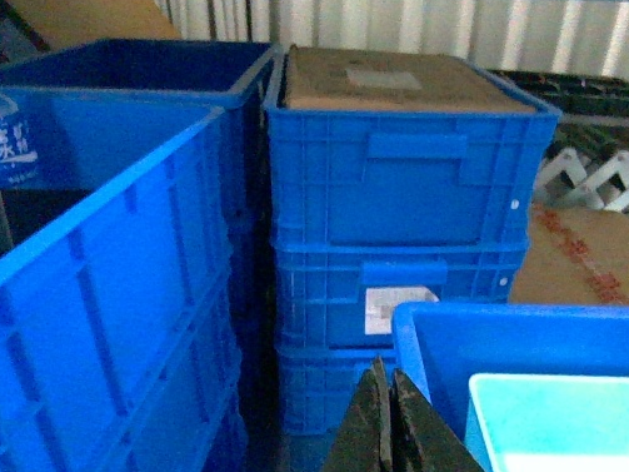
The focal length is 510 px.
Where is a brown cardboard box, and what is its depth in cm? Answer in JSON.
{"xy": [328, 79], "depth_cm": 64.7}
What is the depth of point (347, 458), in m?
0.07
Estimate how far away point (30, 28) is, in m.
0.89
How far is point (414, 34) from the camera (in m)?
1.50
